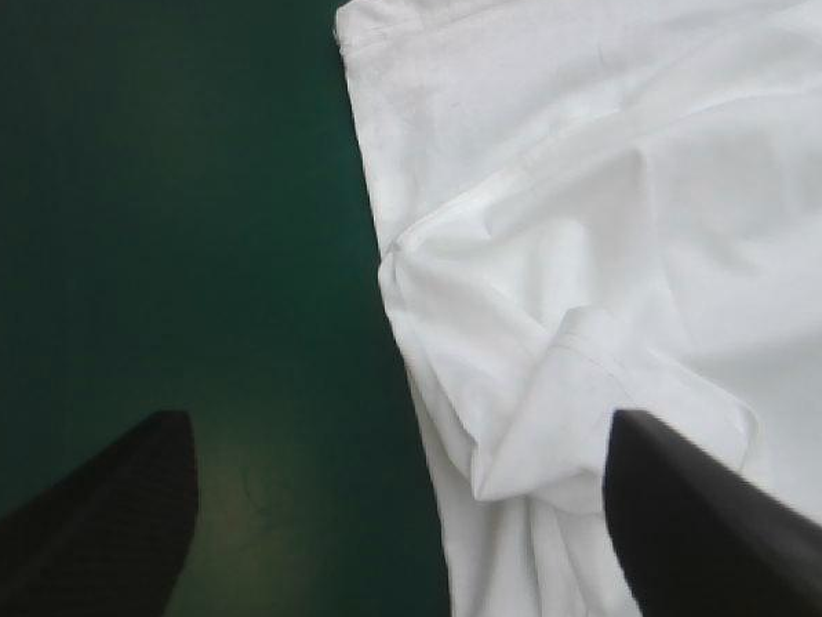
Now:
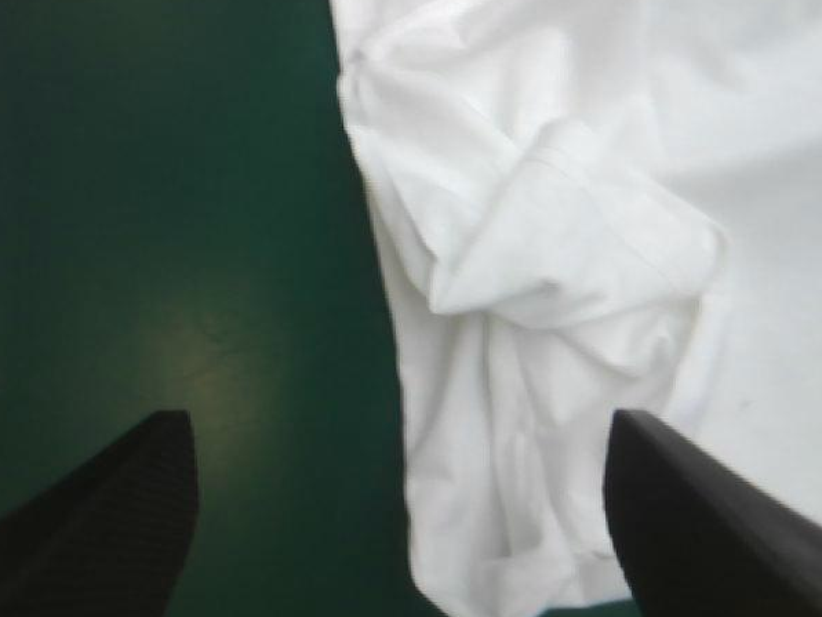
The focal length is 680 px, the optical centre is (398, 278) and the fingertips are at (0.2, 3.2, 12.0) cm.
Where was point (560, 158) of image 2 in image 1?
[586, 345]
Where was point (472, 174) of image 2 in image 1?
[506, 359]
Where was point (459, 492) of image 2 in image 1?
out of view
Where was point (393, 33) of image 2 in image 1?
[426, 226]
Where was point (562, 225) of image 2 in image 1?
[594, 412]
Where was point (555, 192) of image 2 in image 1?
[584, 378]
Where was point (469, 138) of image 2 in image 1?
[501, 324]
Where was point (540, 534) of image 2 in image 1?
out of view
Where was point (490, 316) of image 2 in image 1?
[532, 501]
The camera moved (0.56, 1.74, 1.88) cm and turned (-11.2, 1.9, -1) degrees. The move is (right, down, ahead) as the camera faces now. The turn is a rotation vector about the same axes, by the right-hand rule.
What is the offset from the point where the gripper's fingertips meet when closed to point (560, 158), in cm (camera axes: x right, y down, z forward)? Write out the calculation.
Match in image 1: (586, 345)
Lens distortion: small
With the camera's turn undone = (586, 345) rotated by (11.2, -1.9, 1) degrees = (562, 215)
Disparity in y = 215 - 158 = 57 px
Pixels from centre = 215 - 278 = -63 px
Depth = (focal length × move down - pixels from centre × move ahead) / disparity = (680 × 1.74 - (-63) × 1.88) / 57 = (1183.2 - (-118.44)) / 57 = 1301.64 / 57 = 22.8 cm
Right of the camera = (x - centre x) × depth / focal length = (560 - 398) × 22.8 / 680 = 5.4 cm
Down from the camera = (y - centre y) × depth / focal length = (158 - 278) × 22.8 / 680 = -4.0 cm
From the fingertips = (right, down, depth) - fingertips = (5.4, -4.0, 22.8) - (0.2, 3.2, 12.0) = (5.2, -7.2, 10.8) cm
Between the fingers? no
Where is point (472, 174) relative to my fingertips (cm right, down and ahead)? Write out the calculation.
Match in image 1: (506, 359)
Lens distortion: small
With the camera's turn undone = (506, 359) rotated by (11.2, -1.9, 1) degrees = (482, 227)
Disparity in y = 227 - 174 = 53 px
Pixels from centre = 227 - 278 = -51 px
Depth = (focal length × move down - pixels from centre × move ahead) / disparity = (680 × 1.74 - (-51) × 1.88) / 53 = (1183.2 - (-95.88)) / 53 = 1279.08 / 53 = 24.1 cm
Right of the camera = (x - centre x) × depth / focal length = (472 - 398) × 24.1 / 680 = 2.6 cm
Down from the camera = (y - centre y) × depth / focal length = (174 - 278) × 24.1 / 680 = -3.7 cm
From the fingertips = (right, down, depth) - fingertips = (2.6, -3.7, 24.1) - (0.2, 3.2, 12.0) = (2.4, -6.9, 12.1) cm
Between the fingers? no
